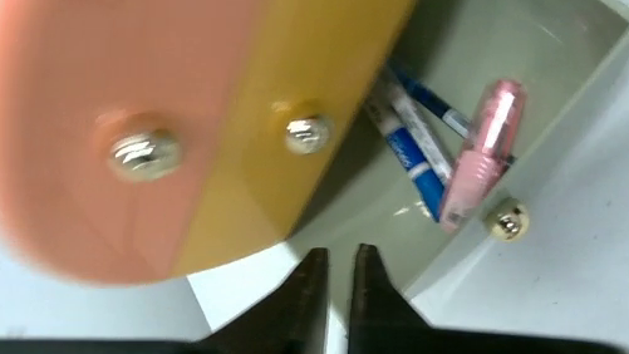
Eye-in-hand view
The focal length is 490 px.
Prompt: Find the true width of the round chrome knob located at (141,157). Answer in millimeters.
Response: Approximately 16 mm.

Prompt: Based on this photo, what's the distance between the round chrome knob located at (141,157) and the pink marker located at (490,141) in millimeters?
Response: Approximately 177 mm.

Prompt: how long is the round chrome knob located at (141,157)
Answer in millimeters.
Response: Approximately 23 mm.

Prompt: I'm wondering how far the blue marker located at (378,109) is from the pen drawer located at (504,10). Answer in millimeters.
Response: Approximately 100 mm.

